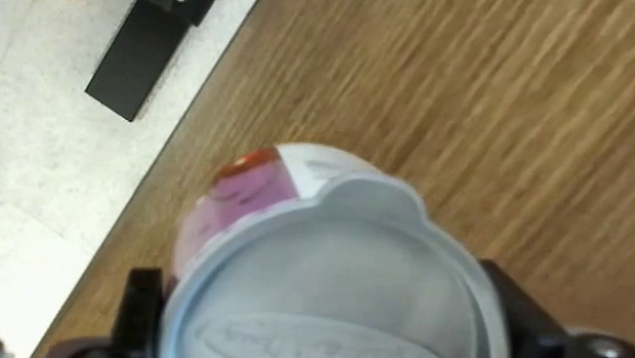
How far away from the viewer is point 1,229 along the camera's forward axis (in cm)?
97.7

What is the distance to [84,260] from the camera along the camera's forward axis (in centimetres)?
98.1

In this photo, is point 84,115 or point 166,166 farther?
point 84,115

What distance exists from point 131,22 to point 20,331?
458mm

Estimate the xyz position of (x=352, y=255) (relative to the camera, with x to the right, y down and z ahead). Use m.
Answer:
(0.006, 0.015, 0.147)

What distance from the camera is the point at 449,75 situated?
0.805ft

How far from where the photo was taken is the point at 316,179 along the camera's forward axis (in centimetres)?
15.0

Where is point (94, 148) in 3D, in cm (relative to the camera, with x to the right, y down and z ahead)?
(-29.1, -4.1, 95.6)

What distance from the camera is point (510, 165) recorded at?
24.8 cm

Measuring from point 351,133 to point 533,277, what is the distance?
7.3cm

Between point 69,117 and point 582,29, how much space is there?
81.4 centimetres

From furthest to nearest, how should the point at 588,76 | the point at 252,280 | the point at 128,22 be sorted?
the point at 128,22 → the point at 588,76 → the point at 252,280

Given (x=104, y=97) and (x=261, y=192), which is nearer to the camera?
(x=261, y=192)

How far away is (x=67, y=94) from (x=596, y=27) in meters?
0.814

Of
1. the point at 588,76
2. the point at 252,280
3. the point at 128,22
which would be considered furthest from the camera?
the point at 128,22

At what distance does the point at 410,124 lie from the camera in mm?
247

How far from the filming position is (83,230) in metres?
0.975

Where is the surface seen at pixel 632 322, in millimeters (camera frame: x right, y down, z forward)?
(97, 46, 254)

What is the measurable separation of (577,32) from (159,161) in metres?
0.134

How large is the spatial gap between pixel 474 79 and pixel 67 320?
0.521ft

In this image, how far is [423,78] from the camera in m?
0.245

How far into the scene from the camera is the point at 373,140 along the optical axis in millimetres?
248

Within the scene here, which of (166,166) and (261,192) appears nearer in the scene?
(261,192)
